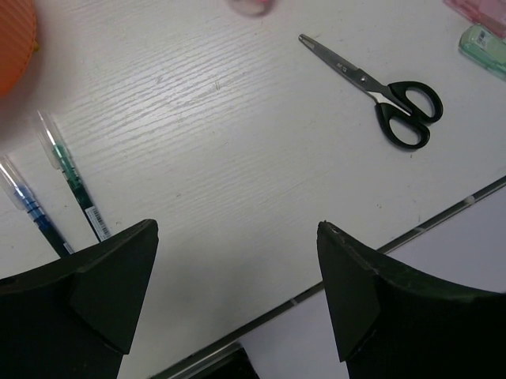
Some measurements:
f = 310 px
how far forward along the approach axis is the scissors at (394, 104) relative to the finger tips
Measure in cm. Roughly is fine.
~17 cm
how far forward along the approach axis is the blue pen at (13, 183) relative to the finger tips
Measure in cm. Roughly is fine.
~7 cm
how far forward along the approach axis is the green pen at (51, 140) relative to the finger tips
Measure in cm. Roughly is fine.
~10 cm
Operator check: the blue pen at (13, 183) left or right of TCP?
left
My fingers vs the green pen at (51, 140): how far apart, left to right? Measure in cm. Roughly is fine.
left by 15 cm
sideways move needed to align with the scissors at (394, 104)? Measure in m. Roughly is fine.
right by 0.14 m
